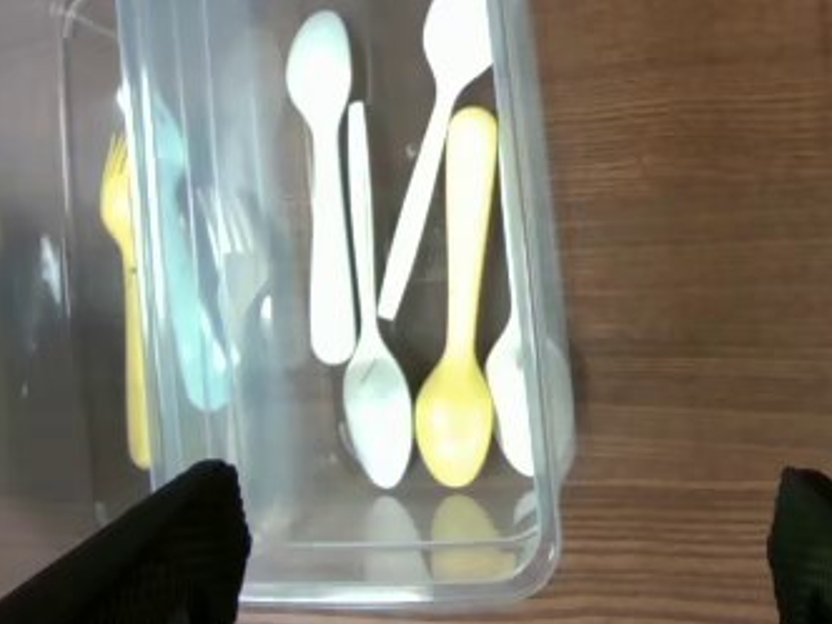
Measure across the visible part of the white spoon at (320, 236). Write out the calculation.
Actual size ≈ 15.9 cm
Edge pixels: (317, 13), (323, 362)
Size in the image = sqrt((323 - 317)^2 + (362 - 13)^2) = 349 px
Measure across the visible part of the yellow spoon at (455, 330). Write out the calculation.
Actual size ≈ 15.9 cm
Edge pixels: (453, 487), (460, 111)
Size in the image = sqrt((460 - 453)^2 + (487 - 111)^2) = 376 px
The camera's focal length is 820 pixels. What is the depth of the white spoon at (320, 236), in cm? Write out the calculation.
Distance from the camera = focal length * actual size / size in the image = 820 * 15.9 / 349 = 37.4 cm
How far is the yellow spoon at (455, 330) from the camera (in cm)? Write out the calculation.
Distance from the camera = focal length * actual size / size in the image = 820 * 15.9 / 376 = 34.7 cm
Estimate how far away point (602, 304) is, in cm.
34.2
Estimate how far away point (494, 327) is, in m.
0.345
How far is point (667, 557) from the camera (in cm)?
32.9
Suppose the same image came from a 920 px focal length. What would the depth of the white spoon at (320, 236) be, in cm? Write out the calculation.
Distance from the camera = focal length * actual size / size in the image = 920 * 15.9 / 349 = 41.9 cm
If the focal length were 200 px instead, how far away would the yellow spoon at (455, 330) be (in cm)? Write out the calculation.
Distance from the camera = focal length * actual size / size in the image = 200 * 15.9 / 376 = 8.5 cm
